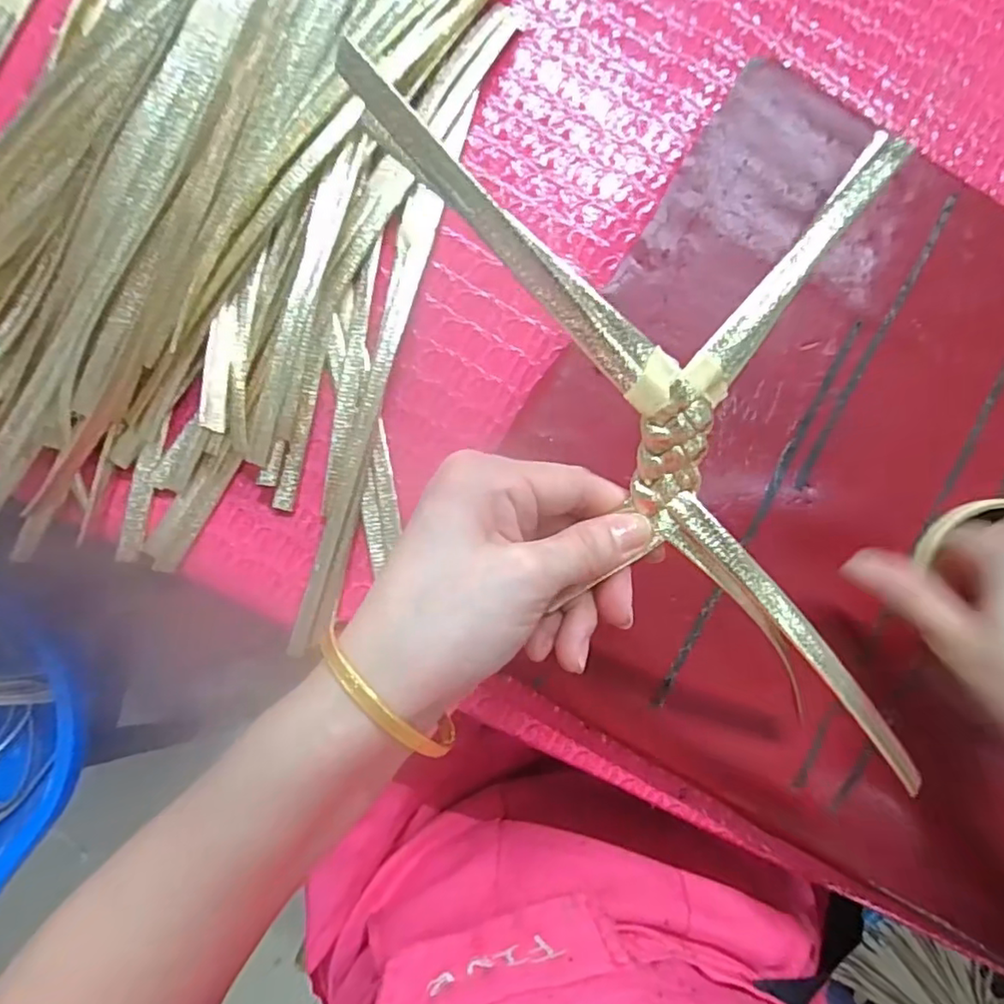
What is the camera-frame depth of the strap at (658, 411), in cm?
20.4
